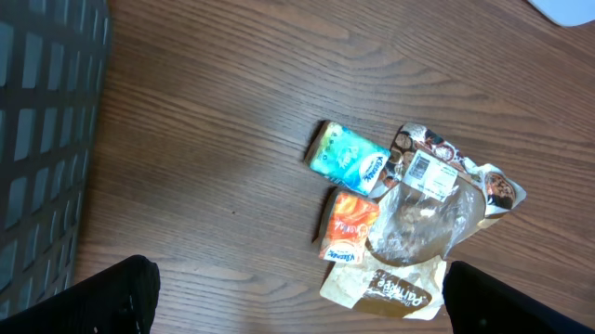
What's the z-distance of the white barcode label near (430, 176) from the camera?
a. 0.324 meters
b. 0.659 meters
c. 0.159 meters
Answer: a.
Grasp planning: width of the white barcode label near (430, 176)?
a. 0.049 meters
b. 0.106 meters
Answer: a.
